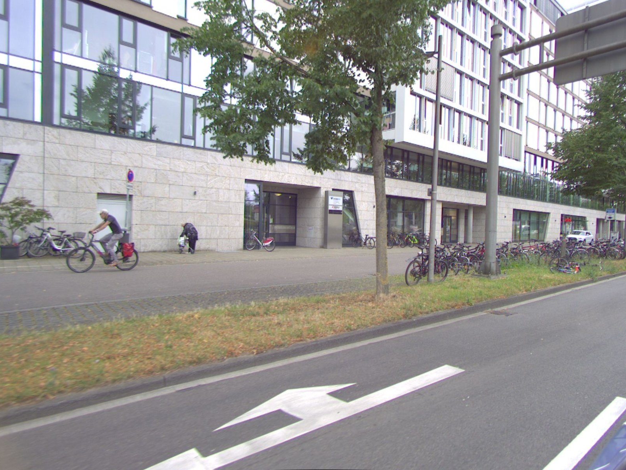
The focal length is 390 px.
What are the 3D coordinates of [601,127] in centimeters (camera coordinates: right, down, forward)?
(1515, -544, 1988)

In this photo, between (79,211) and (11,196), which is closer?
(11,196)

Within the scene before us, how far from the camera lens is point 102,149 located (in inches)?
646

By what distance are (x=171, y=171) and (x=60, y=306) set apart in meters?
11.7

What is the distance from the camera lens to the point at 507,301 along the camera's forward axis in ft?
27.6

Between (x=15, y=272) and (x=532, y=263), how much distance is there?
18058 millimetres

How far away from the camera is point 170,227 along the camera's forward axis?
18.2 m

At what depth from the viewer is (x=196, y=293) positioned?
29.4 feet

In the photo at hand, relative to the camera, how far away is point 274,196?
28.6 metres

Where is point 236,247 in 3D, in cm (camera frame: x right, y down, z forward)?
(-399, 63, 2033)

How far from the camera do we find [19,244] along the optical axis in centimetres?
1474

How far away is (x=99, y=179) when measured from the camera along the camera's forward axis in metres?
16.4

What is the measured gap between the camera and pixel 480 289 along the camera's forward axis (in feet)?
29.1

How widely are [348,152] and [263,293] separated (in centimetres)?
410

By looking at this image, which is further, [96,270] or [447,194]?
[447,194]

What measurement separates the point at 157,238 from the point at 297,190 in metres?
10.1

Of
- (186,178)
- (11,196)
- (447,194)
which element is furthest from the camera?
(447,194)

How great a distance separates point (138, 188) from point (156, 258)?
381 centimetres

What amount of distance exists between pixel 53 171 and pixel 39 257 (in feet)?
10.8

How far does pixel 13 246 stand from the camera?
1387 centimetres

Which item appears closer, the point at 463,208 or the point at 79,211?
the point at 79,211

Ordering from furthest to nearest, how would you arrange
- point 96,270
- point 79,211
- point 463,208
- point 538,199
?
point 538,199 > point 463,208 > point 79,211 > point 96,270

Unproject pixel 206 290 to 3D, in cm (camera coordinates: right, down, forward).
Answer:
(-258, 130, 955)
